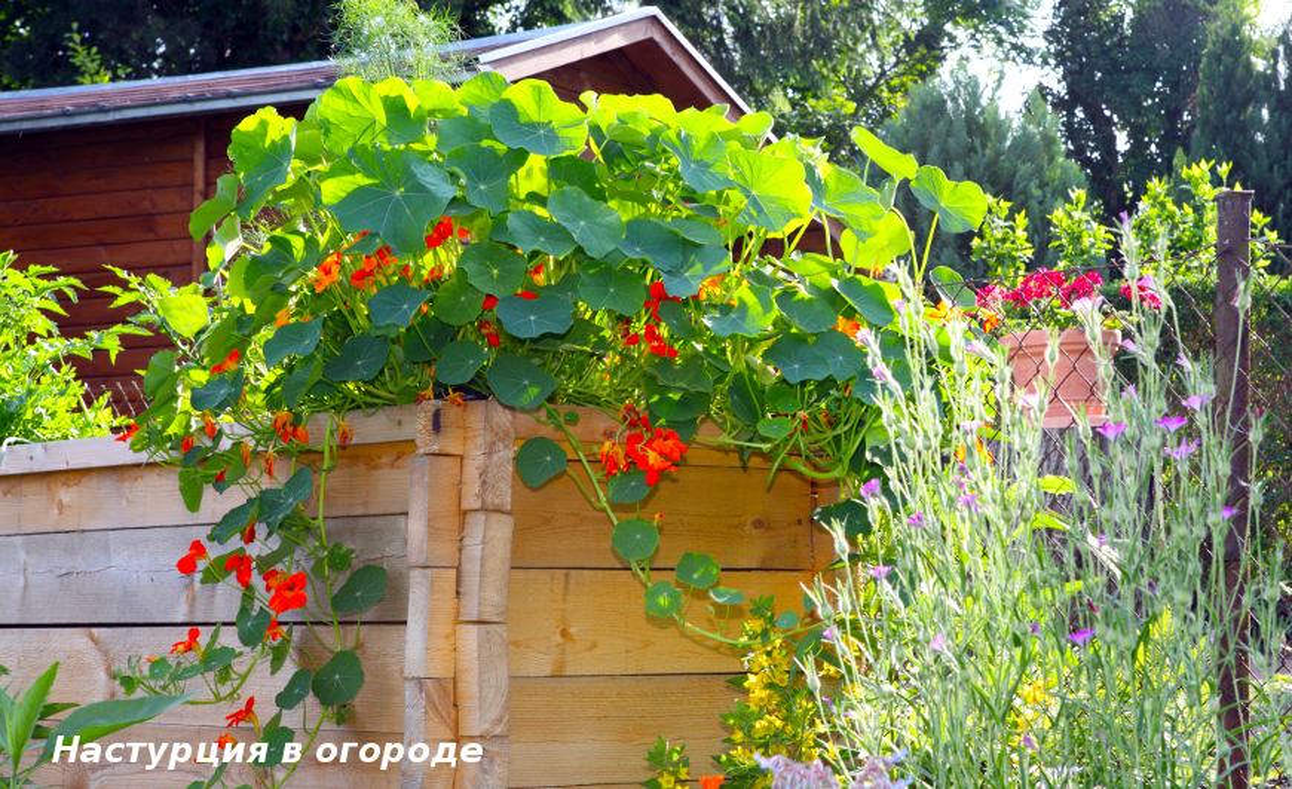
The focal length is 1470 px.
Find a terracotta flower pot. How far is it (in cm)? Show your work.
Location: (1067, 373)
Edge pixels: (1015, 333), (1107, 418)
Size in the image = sqrt((1107 - 1015)**2 + (418 - 333)**2) = 125 px
True size ~ 24.3 cm
Distance from the camera = focal length * true size / size in the image = 1470 * 24.3 / 125 = 285.8 cm
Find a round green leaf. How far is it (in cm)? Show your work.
Location: (386, 195)
Edge pixels: (321, 179), (443, 210)
Size in the image = sqrt((443 - 321)**2 + (210 - 179)**2) = 126 px
True size ~ 15.0 cm
Distance from the camera = focal length * true size / size in the image = 1470 * 15.0 / 126 = 175.0 cm
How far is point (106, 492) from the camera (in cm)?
211.0
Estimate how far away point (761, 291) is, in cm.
181.7
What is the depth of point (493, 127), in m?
1.75
